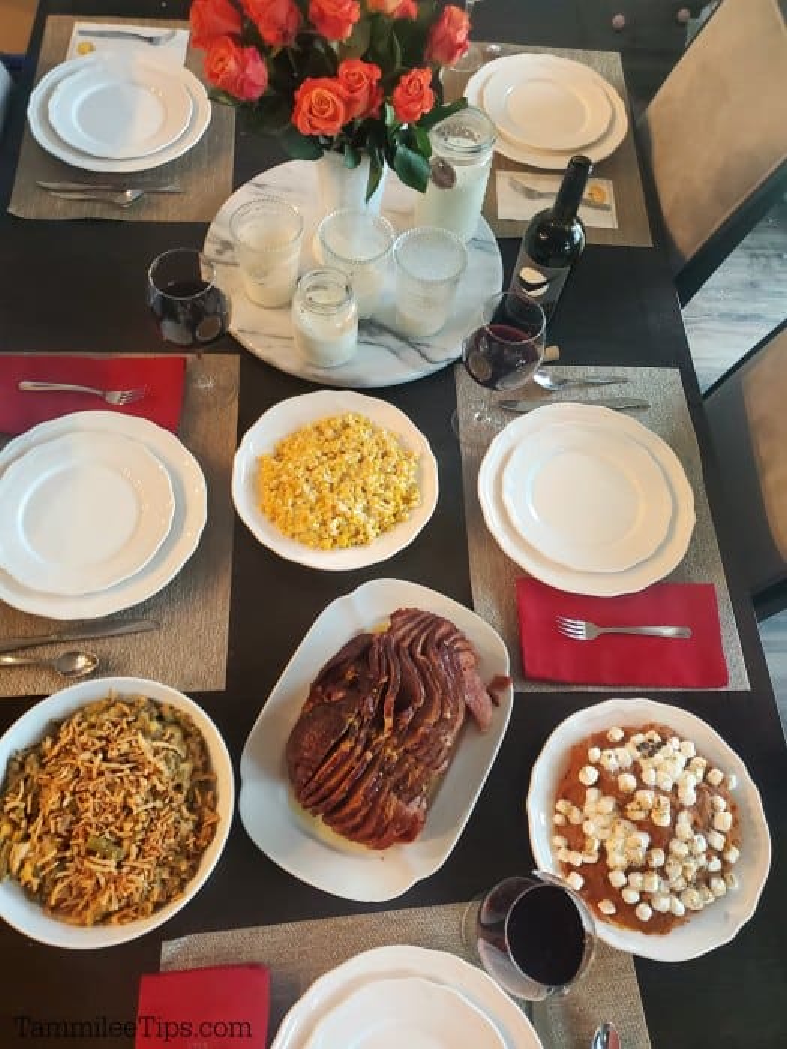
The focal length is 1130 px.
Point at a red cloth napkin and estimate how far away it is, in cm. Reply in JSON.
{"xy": [621, 646], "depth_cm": 133.3}
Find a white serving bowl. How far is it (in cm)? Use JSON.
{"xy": [744, 797], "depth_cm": 123.8}
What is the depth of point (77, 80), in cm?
164.8
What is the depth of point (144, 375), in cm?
145.1
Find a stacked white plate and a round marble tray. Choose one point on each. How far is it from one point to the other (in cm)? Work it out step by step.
Stacked white plate: at (406, 1006), depth ≈ 110.8 cm
Round marble tray: at (377, 331), depth ≈ 151.9 cm
Gap across the image ≈ 73.2 cm
Depth gap = 151.9 - 110.8 = 41.1 cm
Straight-line distance = √(gap across the image² + depth gap²) = √(73.2² + 41.1²) = 83.9 cm
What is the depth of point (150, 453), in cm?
136.3
